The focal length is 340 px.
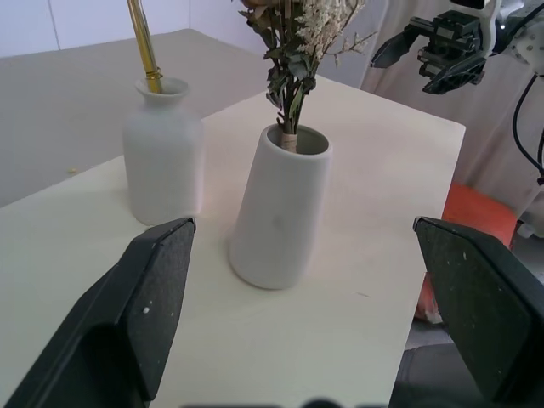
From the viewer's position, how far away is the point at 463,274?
0.08 meters

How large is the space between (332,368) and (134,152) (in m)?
0.24

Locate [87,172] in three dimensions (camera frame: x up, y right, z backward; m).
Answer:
(0.038, -0.210, -0.379)

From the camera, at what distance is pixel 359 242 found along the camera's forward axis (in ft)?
1.20

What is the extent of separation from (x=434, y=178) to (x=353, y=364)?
0.35 meters

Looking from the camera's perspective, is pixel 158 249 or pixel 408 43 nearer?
pixel 158 249

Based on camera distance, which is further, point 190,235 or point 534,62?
point 534,62

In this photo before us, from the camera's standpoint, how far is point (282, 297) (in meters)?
0.29

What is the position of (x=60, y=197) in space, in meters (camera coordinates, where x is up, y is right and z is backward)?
(0.009, -0.219, -0.344)

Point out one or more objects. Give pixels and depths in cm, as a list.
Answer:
- bottle-shaped white vase (161, 153): 28.5 cm

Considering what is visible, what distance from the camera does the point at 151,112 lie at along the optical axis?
0.28 m

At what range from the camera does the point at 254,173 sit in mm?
255

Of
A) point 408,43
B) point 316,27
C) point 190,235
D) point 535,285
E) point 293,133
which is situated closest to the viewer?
point 535,285

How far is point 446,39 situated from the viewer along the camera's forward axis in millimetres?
342

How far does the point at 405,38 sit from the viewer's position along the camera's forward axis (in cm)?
37.0

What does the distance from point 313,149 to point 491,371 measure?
0.21 meters

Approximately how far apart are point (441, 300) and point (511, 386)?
0.03 m

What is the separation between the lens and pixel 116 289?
2.52 inches
